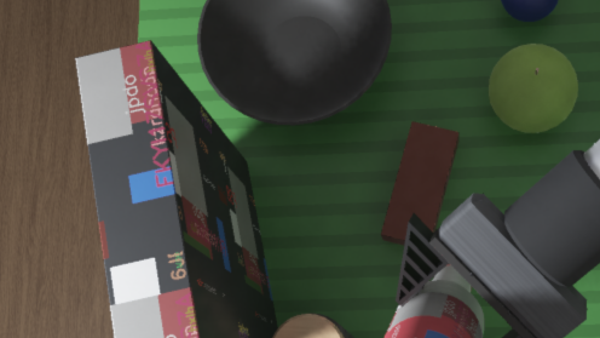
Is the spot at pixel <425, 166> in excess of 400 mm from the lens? Yes.
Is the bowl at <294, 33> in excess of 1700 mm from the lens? No.
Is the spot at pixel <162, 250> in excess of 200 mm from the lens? Yes.
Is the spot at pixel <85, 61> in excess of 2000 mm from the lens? No.
